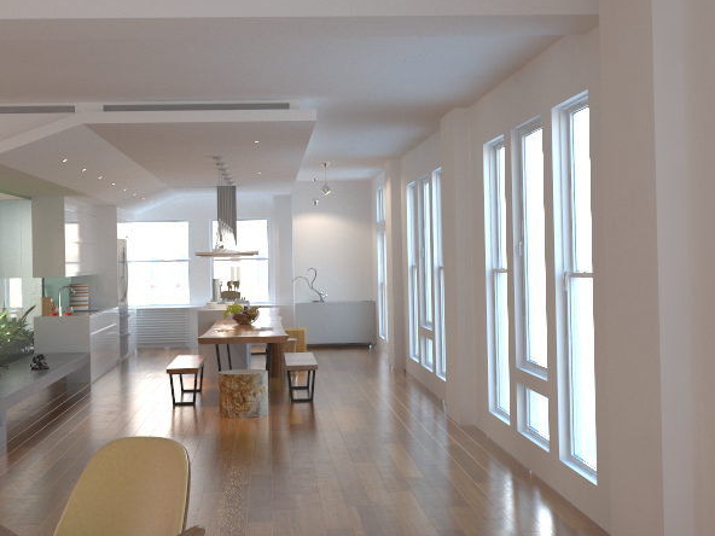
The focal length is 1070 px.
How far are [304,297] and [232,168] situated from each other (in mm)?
5480

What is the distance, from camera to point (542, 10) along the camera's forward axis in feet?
17.2

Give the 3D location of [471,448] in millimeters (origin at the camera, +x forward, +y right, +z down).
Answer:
(8101, 856, 1355)

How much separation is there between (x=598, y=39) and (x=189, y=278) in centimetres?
1331

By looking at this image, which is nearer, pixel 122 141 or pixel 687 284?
pixel 687 284

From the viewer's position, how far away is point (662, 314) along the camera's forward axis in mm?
4459

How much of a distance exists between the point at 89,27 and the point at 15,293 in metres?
7.34

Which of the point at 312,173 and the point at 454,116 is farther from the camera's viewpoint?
the point at 312,173

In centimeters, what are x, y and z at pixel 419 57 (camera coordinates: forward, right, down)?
(673, 39, -133)

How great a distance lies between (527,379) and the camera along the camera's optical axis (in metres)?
7.28

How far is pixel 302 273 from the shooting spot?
58.0 ft

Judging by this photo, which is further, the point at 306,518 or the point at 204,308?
the point at 204,308

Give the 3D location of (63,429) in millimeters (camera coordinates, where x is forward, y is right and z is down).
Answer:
(9346, -2577, 1412)

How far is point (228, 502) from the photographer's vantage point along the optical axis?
642 centimetres

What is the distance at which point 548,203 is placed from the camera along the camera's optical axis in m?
6.61

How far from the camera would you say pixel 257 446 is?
8350 millimetres

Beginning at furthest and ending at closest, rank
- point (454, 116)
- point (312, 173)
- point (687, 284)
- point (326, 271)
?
point (326, 271) → point (312, 173) → point (454, 116) → point (687, 284)

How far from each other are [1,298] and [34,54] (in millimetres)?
5626

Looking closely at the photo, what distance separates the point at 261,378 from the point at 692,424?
5921 mm

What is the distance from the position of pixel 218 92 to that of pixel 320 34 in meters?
2.51

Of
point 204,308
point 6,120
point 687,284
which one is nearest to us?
point 687,284

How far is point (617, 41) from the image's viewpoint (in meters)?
4.88

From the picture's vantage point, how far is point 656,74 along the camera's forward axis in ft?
14.6
